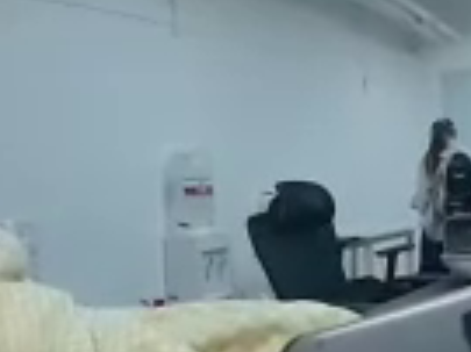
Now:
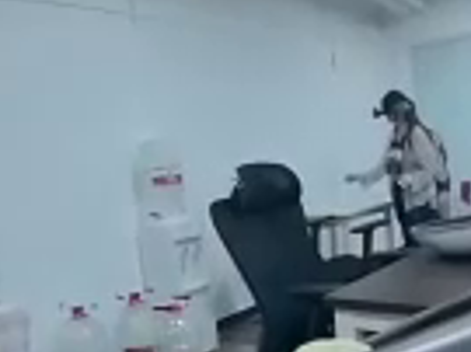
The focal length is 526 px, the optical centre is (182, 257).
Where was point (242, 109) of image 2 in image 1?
[276, 126]
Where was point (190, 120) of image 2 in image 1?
[225, 133]
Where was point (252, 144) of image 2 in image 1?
[288, 162]
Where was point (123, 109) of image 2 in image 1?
[161, 119]
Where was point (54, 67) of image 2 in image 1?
[96, 73]
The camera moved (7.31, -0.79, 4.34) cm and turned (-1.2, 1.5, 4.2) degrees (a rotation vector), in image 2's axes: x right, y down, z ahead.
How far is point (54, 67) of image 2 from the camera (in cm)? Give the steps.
In image 1: (96, 73)
Lens distortion: too large to triangulate
Depth by eye ≈ 275.4 cm
